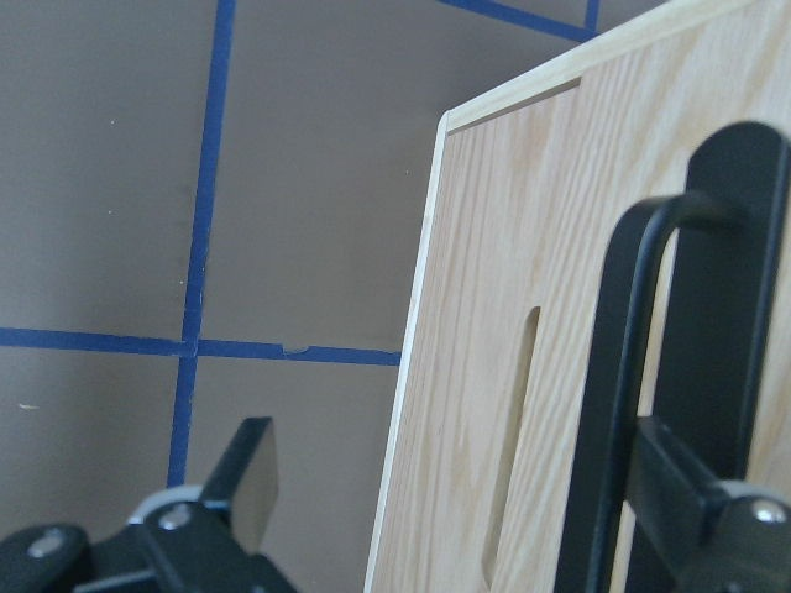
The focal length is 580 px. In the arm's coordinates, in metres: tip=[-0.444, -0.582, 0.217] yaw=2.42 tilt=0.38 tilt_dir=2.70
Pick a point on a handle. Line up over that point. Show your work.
Handle: at (618, 371)
Where the gripper would land: (309, 325)
Offset right in the picture ≈ 0.030 m
Offset up in the picture ≈ 0.022 m, ignoring height (the point only appears below the landing spot because of the viewpoint)
Picture right, in the arm's axes = (cos(yaw), sin(yaw)) = (cos(2.42), sin(2.42)) = (-0.751, 0.661)
Picture up, in the arm's axes = (-sin(yaw), cos(yaw)) = (-0.661, -0.751)
Move = offset right × picture right + offset up × picture up = 0.030 × (-0.751, 0.661) + 0.022 × (-0.661, -0.751) = (-0.037, 0.003) m
New position = tip + move = (-0.444, -0.582) + (-0.037, 0.003) = (-0.481, -0.579) m
Distance to move = √((-0.037)² + 0.003²) = 0.037 m
Lined up to begin with (within 0.02 m)? 0.037 ≥ 0.02, so no
